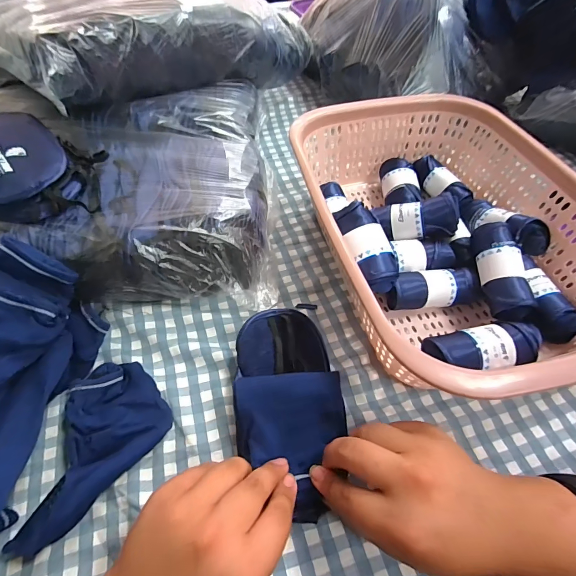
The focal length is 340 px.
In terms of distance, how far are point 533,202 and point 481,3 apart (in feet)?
1.044

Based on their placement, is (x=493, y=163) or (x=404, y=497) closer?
(x=404, y=497)

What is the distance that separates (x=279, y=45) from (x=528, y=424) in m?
0.598

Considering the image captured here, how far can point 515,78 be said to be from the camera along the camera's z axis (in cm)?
53.4

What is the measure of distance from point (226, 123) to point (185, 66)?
3.84 inches

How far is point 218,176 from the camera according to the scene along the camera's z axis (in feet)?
1.255

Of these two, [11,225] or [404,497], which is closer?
[404,497]

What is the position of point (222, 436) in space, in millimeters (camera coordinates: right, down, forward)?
(-57, 130, 302)

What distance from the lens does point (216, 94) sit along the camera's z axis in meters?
0.487

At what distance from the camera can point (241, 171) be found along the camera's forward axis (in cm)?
39.9

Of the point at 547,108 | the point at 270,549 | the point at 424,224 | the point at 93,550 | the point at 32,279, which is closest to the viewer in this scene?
the point at 270,549

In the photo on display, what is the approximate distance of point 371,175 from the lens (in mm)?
503

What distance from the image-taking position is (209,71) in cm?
49.0

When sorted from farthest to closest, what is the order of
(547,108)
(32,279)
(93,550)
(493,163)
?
(547,108) > (493,163) > (32,279) > (93,550)

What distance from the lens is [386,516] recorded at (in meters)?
0.204

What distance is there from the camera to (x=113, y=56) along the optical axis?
1.267 ft

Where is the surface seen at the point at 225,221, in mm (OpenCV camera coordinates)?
(-63, -67, 347)

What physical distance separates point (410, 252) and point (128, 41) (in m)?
0.396

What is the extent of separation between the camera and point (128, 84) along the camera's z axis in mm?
420

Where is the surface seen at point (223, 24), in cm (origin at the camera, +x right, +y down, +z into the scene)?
(-8.6, -35.1, 45.8)

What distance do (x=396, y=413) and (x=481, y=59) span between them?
541 millimetres

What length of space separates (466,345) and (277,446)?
7.29 inches

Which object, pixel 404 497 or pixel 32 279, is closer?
pixel 404 497
